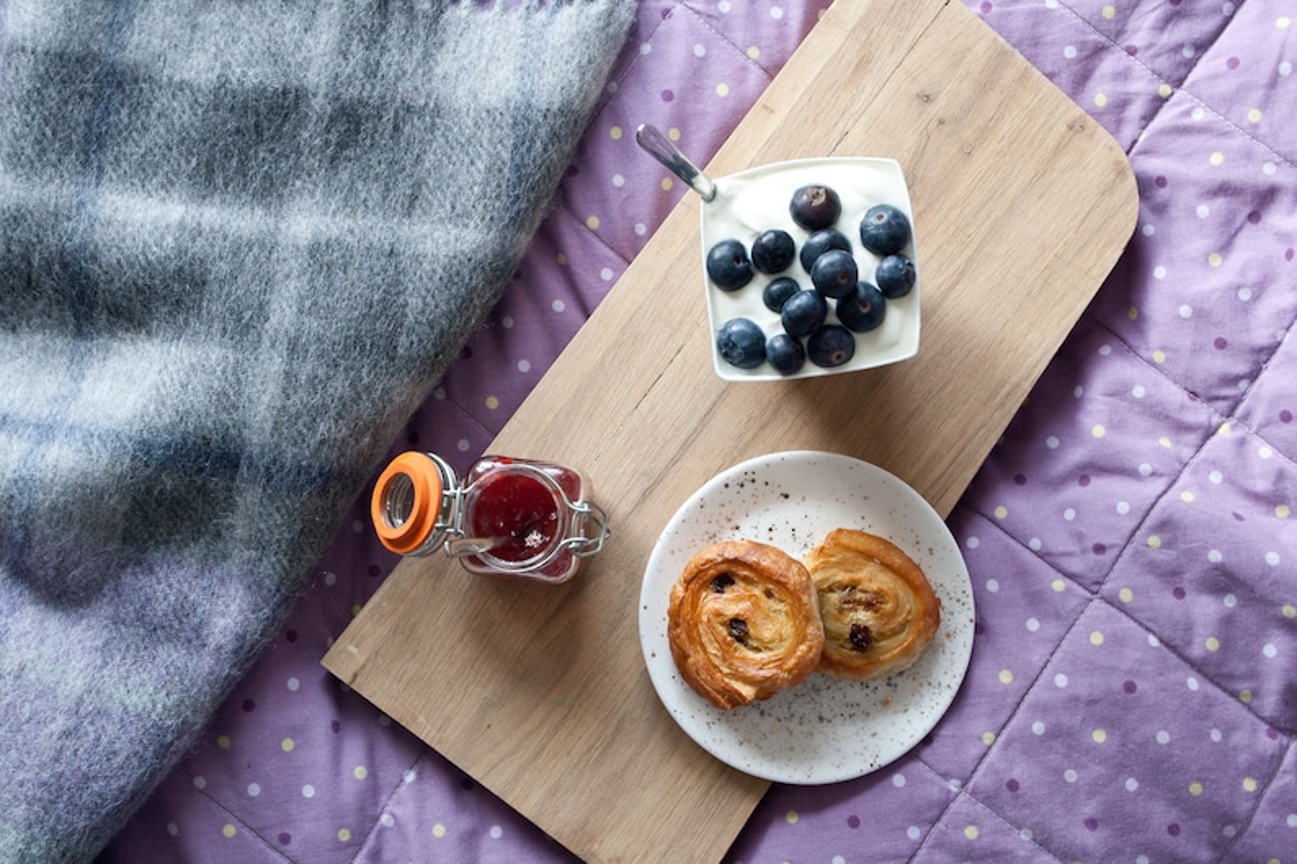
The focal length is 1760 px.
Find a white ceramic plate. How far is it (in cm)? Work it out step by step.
Location: (819, 703)
Edges: (789, 454), (835, 781)
Apparent span = √((835 − 789)² + (781 − 454)²) = 330 px
True span ≈ 16.4 cm
Distance from the camera = focal length × true span / apparent span = 1760 × 16.4 / 330 = 87.5 cm
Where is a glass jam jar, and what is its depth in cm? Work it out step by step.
Location: (490, 515)
Edges: (371, 498), (608, 531)
Apparent span = √((608 − 371)² + (531 − 498)²) = 239 px
True span ≈ 11.4 cm
Distance from the camera = focal length × true span / apparent span = 1760 × 11.4 / 239 = 83.9 cm
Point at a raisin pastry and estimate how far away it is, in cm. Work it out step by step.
Location: (744, 623)
Edges: (740, 704), (747, 541)
Apparent span = √((747 − 740)² + (704 − 541)²) = 163 px
True span ≈ 7.9 cm
Distance from the camera = focal length × true span / apparent span = 1760 × 7.9 / 163 = 85.3 cm
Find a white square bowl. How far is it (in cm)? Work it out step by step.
Location: (771, 211)
Edges: (766, 165), (863, 368)
Apparent span = √((863 − 766)² + (368 − 165)²) = 225 px
True span ≈ 10.6 cm
Distance from the camera = focal length × true span / apparent span = 1760 × 10.6 / 225 = 82.9 cm
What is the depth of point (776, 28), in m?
0.918
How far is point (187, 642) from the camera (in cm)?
89.3
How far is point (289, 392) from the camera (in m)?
0.887
